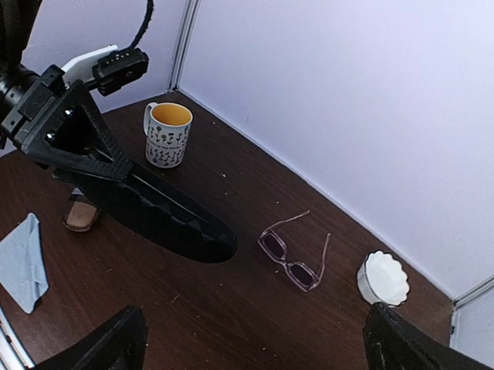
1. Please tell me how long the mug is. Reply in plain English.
About 14.0 centimetres.
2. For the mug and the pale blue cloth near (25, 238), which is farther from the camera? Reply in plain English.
My answer is the mug.
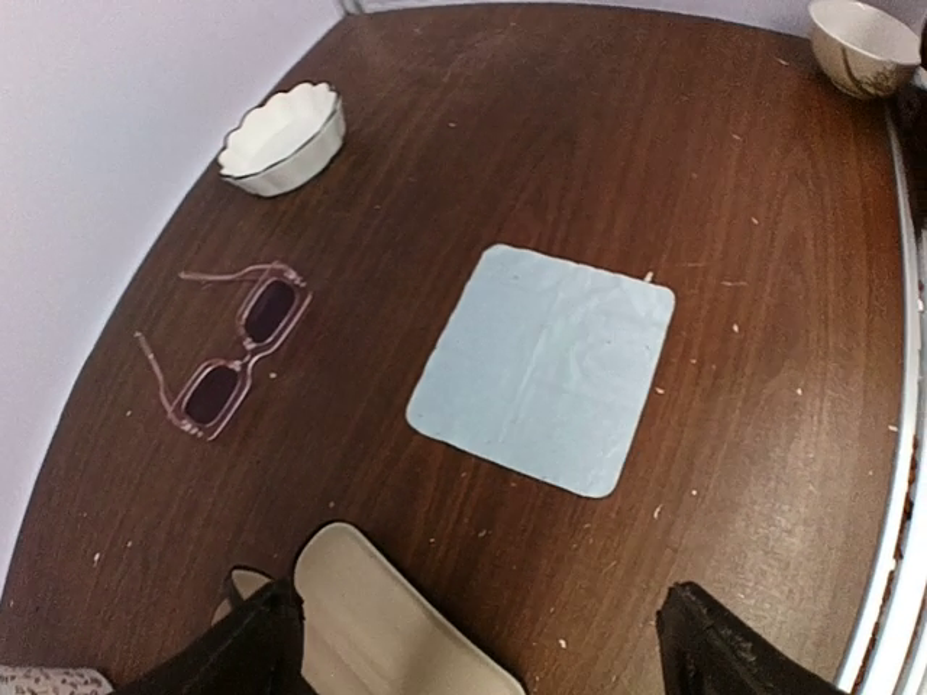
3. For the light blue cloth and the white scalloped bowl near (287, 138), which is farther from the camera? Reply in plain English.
My answer is the white scalloped bowl.
